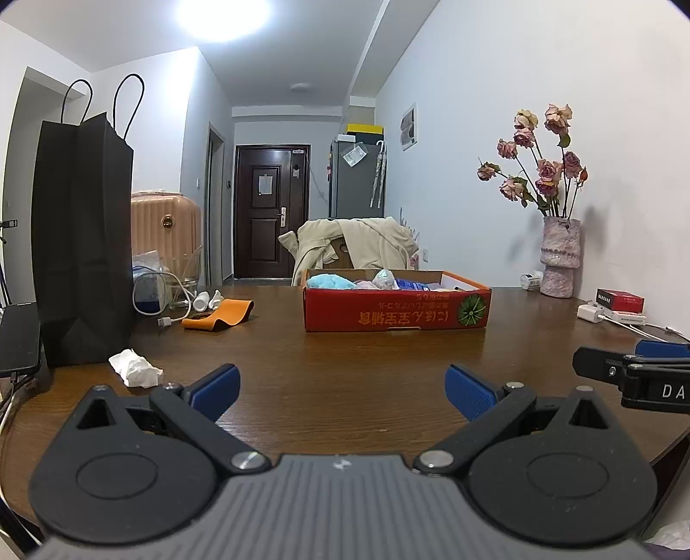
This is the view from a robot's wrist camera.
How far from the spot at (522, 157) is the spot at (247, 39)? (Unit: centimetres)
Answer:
roughly 272.4 centimetres
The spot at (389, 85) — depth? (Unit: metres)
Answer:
2.822 metres from the camera.
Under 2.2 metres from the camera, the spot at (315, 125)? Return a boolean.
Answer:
False
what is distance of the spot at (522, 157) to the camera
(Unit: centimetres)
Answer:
It's roughly 102.8 centimetres from the lens.
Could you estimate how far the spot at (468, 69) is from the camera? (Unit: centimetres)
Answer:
It's 131.8 centimetres away.
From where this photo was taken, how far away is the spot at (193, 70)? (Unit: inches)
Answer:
I'd say 90.3 inches.
